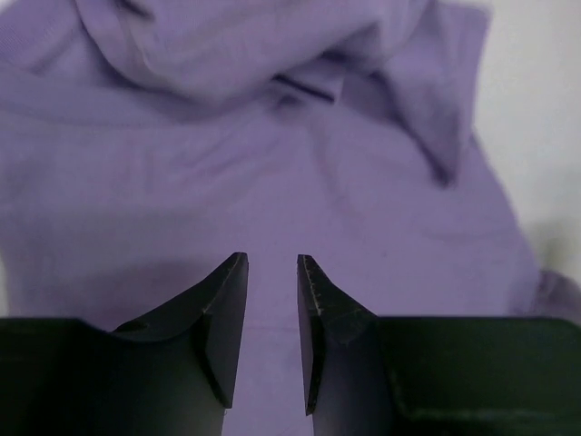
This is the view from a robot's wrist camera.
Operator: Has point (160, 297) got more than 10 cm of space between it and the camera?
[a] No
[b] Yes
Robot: [b]
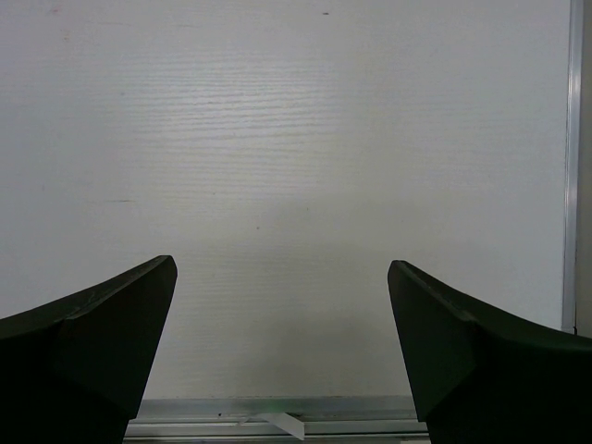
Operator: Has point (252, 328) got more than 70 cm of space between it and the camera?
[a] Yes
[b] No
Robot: [b]
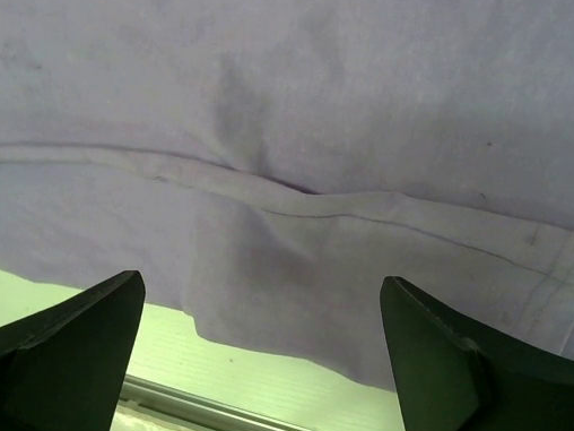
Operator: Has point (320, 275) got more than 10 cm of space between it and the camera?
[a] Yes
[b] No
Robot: [a]
